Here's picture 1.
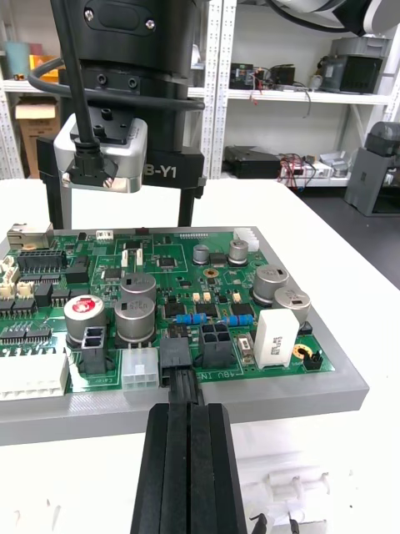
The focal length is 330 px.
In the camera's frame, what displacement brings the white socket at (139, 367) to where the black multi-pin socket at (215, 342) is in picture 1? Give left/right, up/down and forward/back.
3.0 centimetres right, 0.9 centimetres up and 0.5 centimetres forward
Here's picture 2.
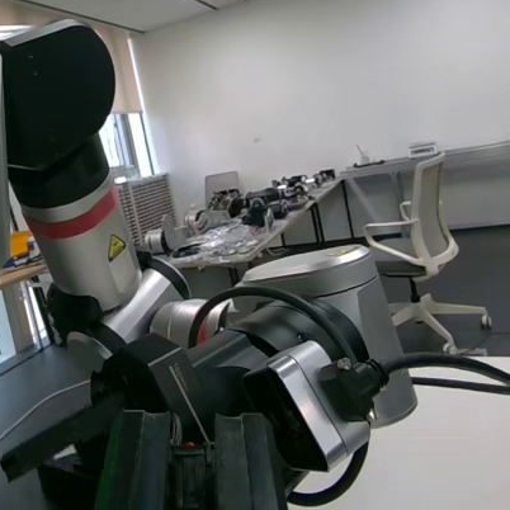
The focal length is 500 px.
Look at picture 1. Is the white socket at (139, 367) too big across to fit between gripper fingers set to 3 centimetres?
no
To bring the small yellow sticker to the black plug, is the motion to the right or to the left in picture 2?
right
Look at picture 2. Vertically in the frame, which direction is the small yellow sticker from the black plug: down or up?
up
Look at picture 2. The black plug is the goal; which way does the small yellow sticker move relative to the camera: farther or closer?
closer
